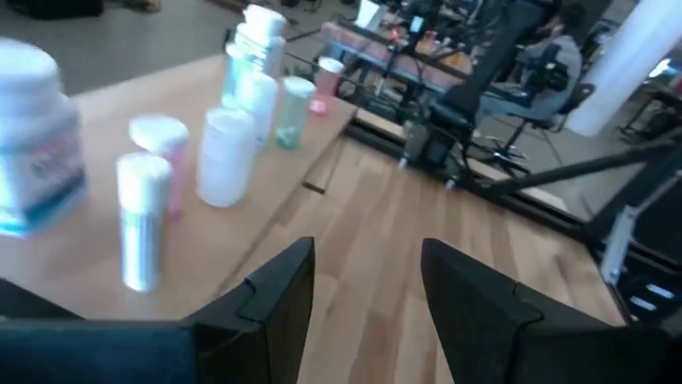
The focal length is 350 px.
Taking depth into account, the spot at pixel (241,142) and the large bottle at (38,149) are 9.5 cm apart.
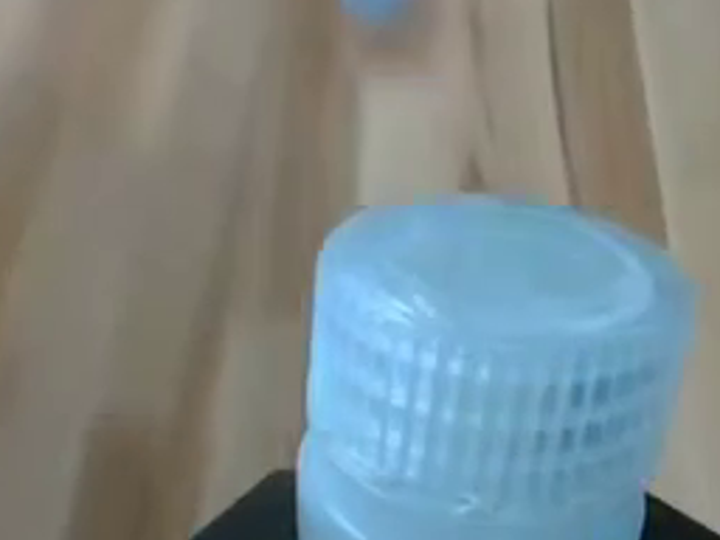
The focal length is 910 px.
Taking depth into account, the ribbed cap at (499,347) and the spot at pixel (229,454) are 25.9 cm apart.
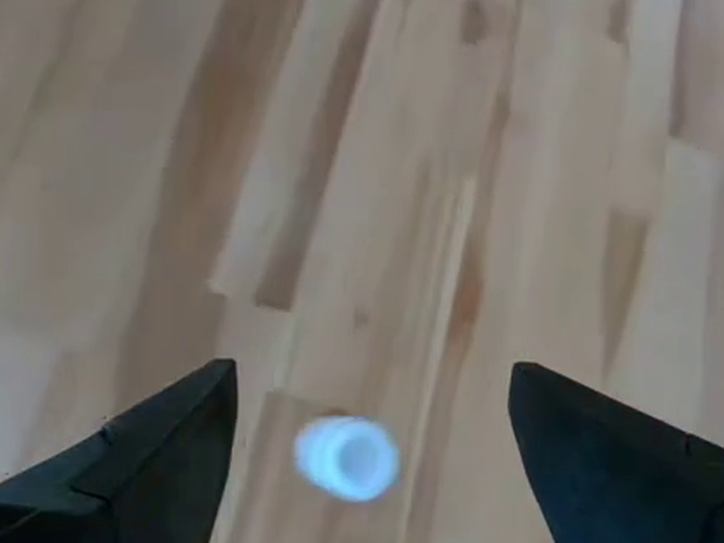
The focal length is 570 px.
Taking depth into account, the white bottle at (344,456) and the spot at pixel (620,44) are 34.8 cm apart.
